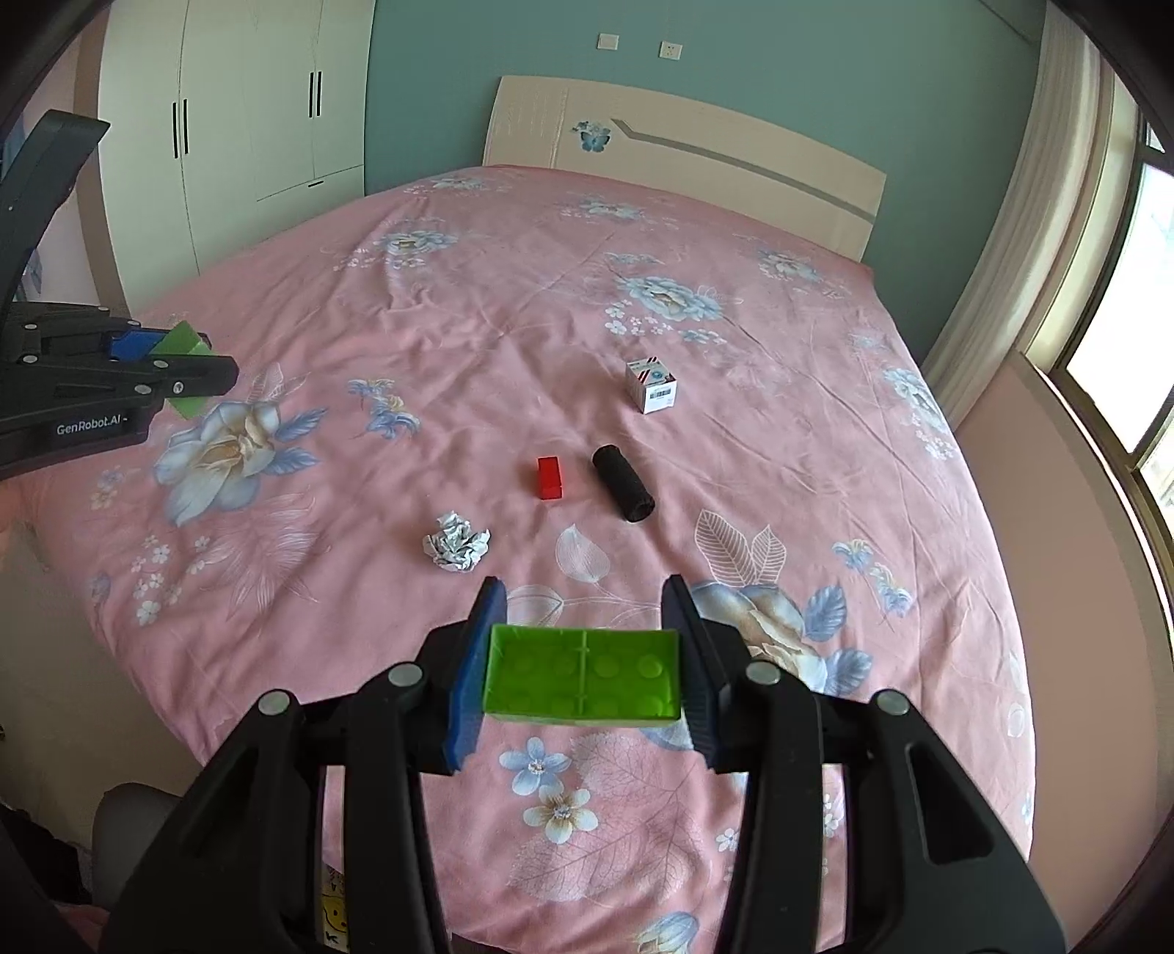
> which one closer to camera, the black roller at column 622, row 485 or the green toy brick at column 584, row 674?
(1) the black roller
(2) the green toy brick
2
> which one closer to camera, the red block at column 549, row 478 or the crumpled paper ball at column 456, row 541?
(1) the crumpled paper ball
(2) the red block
1
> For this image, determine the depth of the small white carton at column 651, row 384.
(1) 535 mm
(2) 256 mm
1
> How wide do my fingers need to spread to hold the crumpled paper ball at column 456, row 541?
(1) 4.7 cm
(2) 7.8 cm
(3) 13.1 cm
1
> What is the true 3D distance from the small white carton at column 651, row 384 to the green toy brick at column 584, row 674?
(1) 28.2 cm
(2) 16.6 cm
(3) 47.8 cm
3
